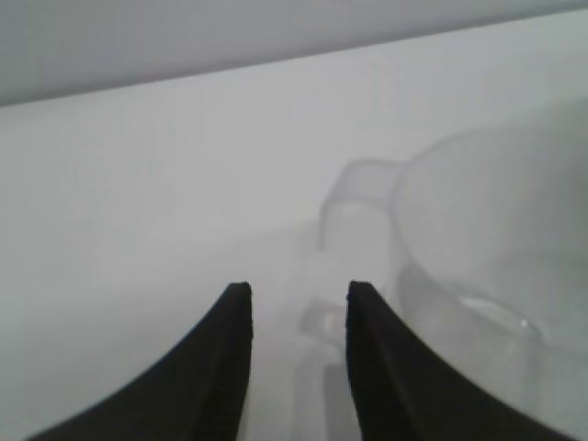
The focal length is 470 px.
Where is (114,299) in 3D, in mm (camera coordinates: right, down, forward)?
(-73, 36, 186)

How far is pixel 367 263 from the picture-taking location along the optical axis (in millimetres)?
198

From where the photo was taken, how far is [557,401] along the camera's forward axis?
0.500ft

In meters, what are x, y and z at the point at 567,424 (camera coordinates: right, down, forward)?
(0.082, 0.067, 0.148)

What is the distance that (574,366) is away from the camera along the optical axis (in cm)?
16.2

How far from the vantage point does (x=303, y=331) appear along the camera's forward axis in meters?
0.174

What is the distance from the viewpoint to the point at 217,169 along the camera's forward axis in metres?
0.248

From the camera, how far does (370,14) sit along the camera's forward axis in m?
0.343

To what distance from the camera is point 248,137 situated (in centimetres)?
26.9

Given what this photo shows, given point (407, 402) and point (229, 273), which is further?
point (229, 273)

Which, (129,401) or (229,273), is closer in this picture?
(129,401)

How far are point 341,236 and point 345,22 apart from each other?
19.8cm

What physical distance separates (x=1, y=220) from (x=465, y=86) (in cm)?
27.2

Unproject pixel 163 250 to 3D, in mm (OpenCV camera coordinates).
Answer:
(-59, 18, 206)

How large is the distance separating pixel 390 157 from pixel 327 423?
144 mm

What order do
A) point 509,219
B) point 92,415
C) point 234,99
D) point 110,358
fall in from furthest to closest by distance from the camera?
point 234,99 > point 509,219 > point 110,358 > point 92,415

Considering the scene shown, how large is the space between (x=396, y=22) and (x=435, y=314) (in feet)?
0.819

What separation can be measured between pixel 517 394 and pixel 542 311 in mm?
37

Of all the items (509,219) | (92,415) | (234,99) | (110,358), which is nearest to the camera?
(92,415)

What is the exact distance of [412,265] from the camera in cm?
19.6

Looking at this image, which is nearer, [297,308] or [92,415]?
[92,415]

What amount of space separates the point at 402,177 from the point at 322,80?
0.367 ft

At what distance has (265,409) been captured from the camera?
0.153 meters
